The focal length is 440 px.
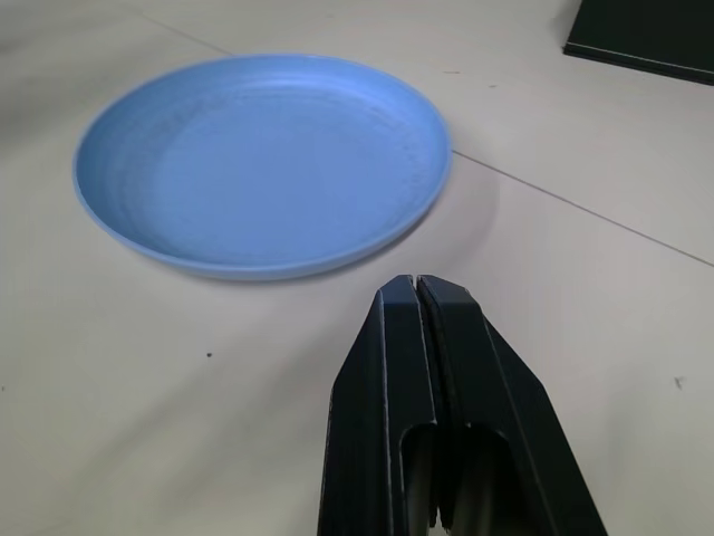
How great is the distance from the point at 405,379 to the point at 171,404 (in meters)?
0.130

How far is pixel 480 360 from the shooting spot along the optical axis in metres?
0.067

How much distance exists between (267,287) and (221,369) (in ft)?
0.140

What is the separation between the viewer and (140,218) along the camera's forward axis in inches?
8.85

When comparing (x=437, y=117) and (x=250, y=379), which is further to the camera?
(x=437, y=117)

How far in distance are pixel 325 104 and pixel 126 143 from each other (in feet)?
0.418

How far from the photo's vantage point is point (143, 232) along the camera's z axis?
0.217 m

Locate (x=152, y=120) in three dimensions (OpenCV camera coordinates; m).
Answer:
(-0.124, -0.092, 0.273)

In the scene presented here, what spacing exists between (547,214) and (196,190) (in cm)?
19.5

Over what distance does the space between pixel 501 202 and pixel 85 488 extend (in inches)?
9.04

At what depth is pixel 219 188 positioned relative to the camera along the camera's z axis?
245 millimetres

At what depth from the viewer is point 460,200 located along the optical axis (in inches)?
9.78

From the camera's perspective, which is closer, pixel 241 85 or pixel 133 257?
pixel 133 257

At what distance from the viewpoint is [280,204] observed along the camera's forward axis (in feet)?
0.779

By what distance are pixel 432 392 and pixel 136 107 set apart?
277 mm

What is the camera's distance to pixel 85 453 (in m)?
0.151

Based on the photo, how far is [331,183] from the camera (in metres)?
0.250

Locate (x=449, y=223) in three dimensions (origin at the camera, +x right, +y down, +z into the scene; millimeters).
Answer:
(52, -23, 234)

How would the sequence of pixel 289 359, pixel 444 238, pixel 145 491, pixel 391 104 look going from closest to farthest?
pixel 145 491 < pixel 289 359 < pixel 444 238 < pixel 391 104

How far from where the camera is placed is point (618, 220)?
243mm

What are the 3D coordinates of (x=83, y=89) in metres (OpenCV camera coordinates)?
(-0.198, -0.131, 0.321)

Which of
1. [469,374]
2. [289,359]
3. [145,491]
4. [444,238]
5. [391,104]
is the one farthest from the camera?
[391,104]

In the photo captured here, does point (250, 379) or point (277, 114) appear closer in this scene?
point (250, 379)
